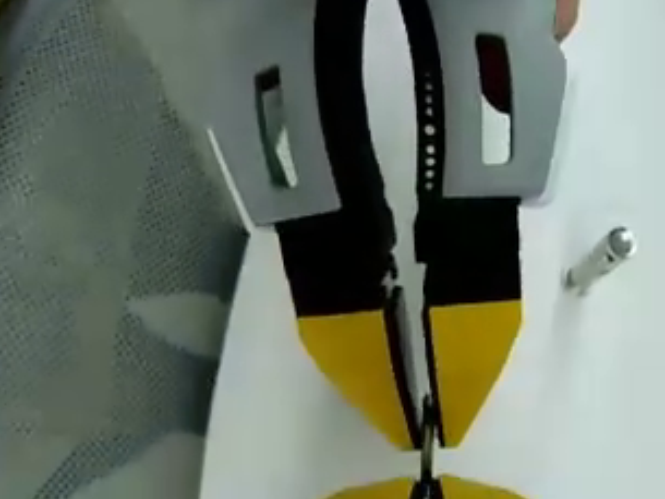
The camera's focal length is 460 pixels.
Give the depth of point (x=557, y=426) relative to the camera. A rough figure will do.
~19 centimetres
Guess how far point (x=415, y=301) is from the lens. A rough figure will do.
~22 centimetres
Would you say point (x=249, y=478) sits under 43 centimetres away from the camera?
yes
